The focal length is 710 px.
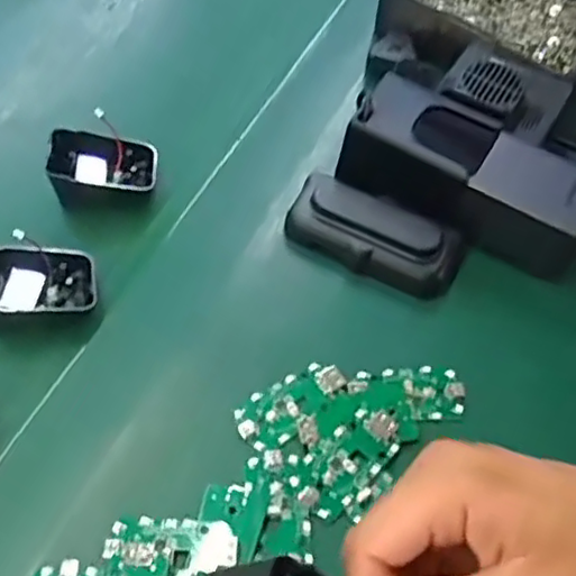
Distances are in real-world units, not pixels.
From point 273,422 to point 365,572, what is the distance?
6.18 inches

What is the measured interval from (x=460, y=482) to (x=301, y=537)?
0.143 m

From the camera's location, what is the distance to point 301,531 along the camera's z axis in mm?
356

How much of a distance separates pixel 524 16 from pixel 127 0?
12.94 inches

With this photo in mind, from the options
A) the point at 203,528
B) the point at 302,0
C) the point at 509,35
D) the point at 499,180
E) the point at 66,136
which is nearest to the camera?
the point at 203,528

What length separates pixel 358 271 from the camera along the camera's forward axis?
0.446m

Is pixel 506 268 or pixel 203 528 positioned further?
pixel 506 268

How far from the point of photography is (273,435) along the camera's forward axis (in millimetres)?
384

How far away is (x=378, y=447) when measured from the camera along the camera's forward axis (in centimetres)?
37.8

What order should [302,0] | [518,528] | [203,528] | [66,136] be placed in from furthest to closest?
[302,0] → [66,136] → [203,528] → [518,528]

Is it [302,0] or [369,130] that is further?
[302,0]

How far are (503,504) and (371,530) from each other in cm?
4.3

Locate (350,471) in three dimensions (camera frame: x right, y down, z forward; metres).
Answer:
(0.032, 0.095, 0.371)

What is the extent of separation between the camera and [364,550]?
0.777 feet

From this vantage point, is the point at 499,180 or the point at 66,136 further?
the point at 66,136

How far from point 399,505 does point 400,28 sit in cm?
41.3

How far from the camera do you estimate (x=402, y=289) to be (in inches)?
17.41

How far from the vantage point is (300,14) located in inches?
37.16

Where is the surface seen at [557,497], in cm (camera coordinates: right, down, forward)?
(8.6, 6.7, 23.3)

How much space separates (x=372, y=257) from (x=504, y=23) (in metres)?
0.245

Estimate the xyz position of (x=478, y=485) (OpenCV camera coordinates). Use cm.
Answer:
(6.1, 6.4, 23.3)

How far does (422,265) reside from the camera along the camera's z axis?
1.412 ft

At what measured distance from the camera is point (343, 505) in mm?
364
